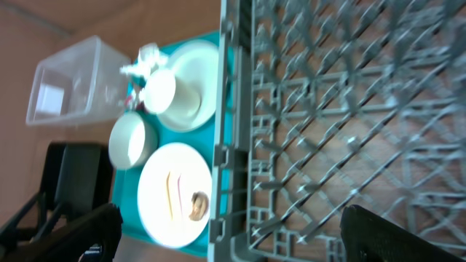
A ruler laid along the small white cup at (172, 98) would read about 4.0 inches.
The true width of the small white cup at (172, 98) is 2.6 inches.
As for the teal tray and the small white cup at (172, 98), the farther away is the teal tray.
